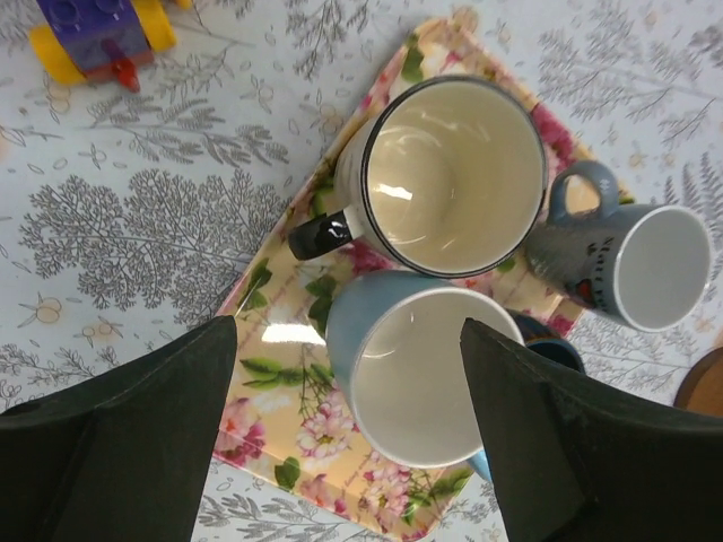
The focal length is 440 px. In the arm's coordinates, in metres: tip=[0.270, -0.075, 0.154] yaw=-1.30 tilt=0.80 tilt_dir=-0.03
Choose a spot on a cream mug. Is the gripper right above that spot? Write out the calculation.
Cream mug: pixel (441, 180)
Spot straight below the gripper: (289, 279)
Error right in the image ≈ 0.093 m
Error up in the image ≈ 0.061 m
Image right, in the arm's axes = (cos(yaw), sin(yaw)) = (cos(-1.30), sin(-1.30)) = (0.267, -0.964)
Image up, in the arm's axes = (-sin(yaw), cos(yaw)) = (0.964, 0.267)
Move = error right × image right + error up × image up = 0.093 × (0.267, -0.964) + 0.061 × (0.964, 0.267) = (0.084, -0.073) m
Target = tip + move = (0.270, -0.075) + (0.084, -0.073) = (0.354, -0.148) m
Distance to move = √(0.084² + (-0.073)²) = 0.111 m
Lined up (within 0.02 m)? 0.111 ≥ 0.02, so no
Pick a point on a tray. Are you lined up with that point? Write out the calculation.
Tray: pixel (289, 431)
Spot straight below the gripper: (289, 279)
Error right in the image ≈ -0.001 m
Error up in the image ≈ -0.101 m
Image right, in the arm's axes = (cos(yaw), sin(yaw)) = (cos(-1.30), sin(-1.30)) = (0.267, -0.964)
Image up, in the arm's axes = (-sin(yaw), cos(yaw)) = (0.964, 0.267)
Move = error right × image right + error up × image up = -0.001 × (0.267, -0.964) + (-0.101) × (0.964, 0.267) = (-0.098, -0.026) m
Target = tip + move = (0.270, -0.075) + (-0.098, -0.026) = (0.172, -0.101) m
Distance to move = √((-0.098)² + (-0.026)²) = 0.101 m
Lined up (within 0.02 m)? 0.101 ≥ 0.02, so no
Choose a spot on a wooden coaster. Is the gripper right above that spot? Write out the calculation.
Wooden coaster: pixel (698, 395)
Spot straight below the gripper: (289, 279)
Error right in the image ≈ 0.343 m
Error up in the image ≈ -0.110 m
Image right, in the arm's axes = (cos(yaw), sin(yaw)) = (cos(-1.30), sin(-1.30)) = (0.267, -0.964)
Image up, in the arm's axes = (-sin(yaw), cos(yaw)) = (0.964, 0.267)
Move = error right × image right + error up × image up = 0.343 × (0.267, -0.964) + (-0.110) × (0.964, 0.267) = (-0.014, -0.360) m
Target = tip + move = (0.270, -0.075) + (-0.014, -0.360) = (0.256, -0.435) m
Distance to move = √((-0.014)² + (-0.360)²) = 0.360 m
Lined up (within 0.02 m)? 0.360 ≥ 0.02, so no
